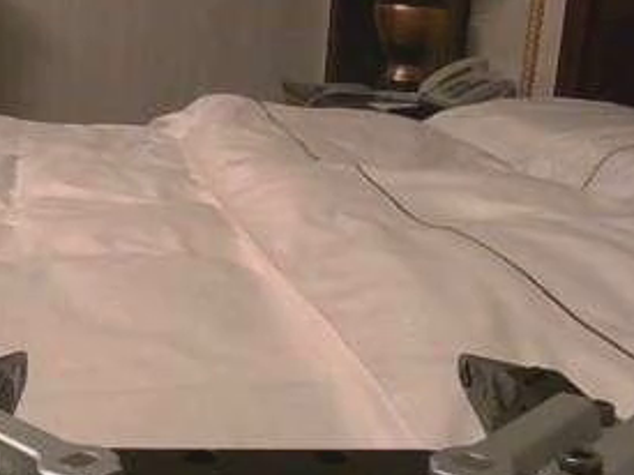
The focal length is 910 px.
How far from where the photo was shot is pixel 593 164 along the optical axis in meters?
1.549

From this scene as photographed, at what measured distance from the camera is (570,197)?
1101 mm

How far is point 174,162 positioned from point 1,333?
0.774m

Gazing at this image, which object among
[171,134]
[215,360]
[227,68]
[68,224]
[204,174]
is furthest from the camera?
[227,68]

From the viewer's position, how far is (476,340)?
2.243ft

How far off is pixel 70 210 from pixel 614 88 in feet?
4.736

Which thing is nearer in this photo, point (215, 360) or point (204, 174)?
point (215, 360)

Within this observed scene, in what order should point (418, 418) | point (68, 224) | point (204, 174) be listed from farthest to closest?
point (204, 174)
point (68, 224)
point (418, 418)

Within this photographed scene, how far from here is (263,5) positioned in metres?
3.839

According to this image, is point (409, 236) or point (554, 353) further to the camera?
point (409, 236)

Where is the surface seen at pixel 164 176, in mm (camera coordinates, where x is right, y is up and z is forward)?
(-230, 92, 1340)

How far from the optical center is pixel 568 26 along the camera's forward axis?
2.218 meters

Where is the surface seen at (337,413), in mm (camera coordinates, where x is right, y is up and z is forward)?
(12, -120, 639)

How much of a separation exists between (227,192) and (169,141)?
20.51 inches

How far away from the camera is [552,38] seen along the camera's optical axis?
2.405 metres

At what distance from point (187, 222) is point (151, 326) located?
314 millimetres

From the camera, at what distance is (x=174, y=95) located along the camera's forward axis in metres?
3.824

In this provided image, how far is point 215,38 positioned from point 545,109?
218.3 centimetres

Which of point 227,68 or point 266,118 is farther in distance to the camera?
point 227,68

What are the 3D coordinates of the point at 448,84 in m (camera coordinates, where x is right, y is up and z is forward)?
(0.336, 0.402, 2.385)

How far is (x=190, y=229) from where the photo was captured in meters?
1.034

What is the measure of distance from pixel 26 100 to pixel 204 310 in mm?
3086

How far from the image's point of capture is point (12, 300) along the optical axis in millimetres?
790
